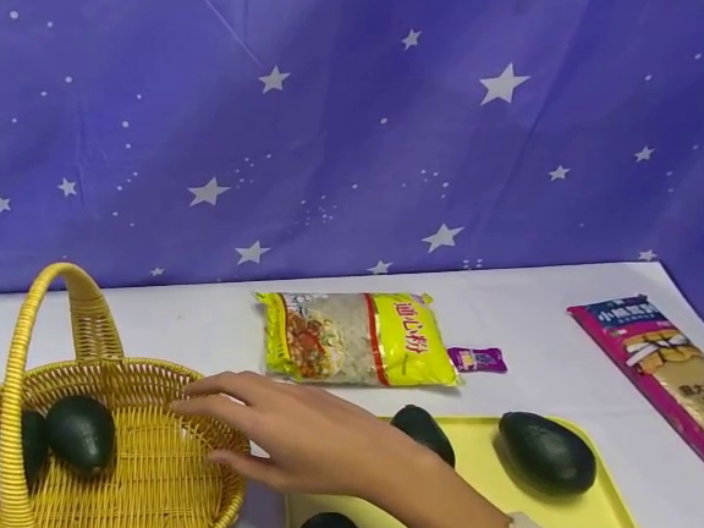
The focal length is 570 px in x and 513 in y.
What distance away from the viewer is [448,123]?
680 mm

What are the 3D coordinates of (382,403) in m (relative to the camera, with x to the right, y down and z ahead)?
(0.033, 0.169, 0.648)

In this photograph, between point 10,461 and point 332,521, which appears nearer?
point 10,461

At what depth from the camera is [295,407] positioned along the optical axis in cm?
39.7

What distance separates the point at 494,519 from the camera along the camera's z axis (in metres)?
0.388

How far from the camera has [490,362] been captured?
701 mm

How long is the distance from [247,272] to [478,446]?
0.351m

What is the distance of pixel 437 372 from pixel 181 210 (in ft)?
1.107

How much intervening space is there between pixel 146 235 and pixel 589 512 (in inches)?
20.91

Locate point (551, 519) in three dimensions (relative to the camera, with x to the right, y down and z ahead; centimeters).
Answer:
(17.4, 25.4, 55.4)

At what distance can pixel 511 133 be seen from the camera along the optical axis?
2.315 ft

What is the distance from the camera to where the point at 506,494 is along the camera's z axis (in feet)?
1.848

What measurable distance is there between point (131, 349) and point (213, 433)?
0.185 meters

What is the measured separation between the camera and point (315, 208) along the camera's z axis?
70.4 cm

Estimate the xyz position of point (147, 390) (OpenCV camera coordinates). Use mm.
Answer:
(-200, 140, 539)

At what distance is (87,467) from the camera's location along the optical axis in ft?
1.507

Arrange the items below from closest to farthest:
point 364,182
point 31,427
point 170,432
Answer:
point 31,427, point 170,432, point 364,182

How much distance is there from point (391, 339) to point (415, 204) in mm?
197

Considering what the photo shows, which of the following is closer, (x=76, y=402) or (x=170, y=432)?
(x=76, y=402)

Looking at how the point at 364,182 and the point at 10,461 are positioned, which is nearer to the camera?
the point at 10,461

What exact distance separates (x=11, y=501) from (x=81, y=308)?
23.1cm

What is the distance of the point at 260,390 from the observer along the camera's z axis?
41.0cm

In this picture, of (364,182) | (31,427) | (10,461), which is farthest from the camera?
(364,182)
